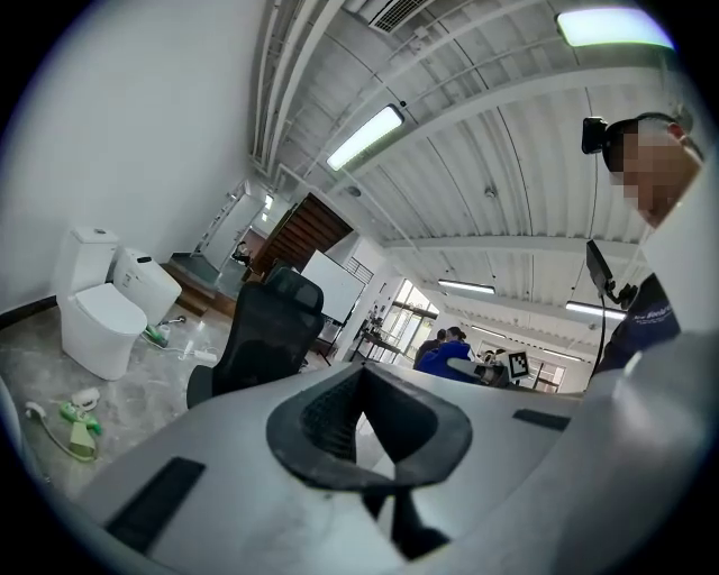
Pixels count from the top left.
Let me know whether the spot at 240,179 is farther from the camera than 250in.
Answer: nope
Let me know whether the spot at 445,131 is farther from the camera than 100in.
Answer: nope
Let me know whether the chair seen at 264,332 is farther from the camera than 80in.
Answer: nope
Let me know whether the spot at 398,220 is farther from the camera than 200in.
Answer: nope
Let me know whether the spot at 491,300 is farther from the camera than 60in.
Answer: yep
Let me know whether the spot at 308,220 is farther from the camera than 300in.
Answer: nope
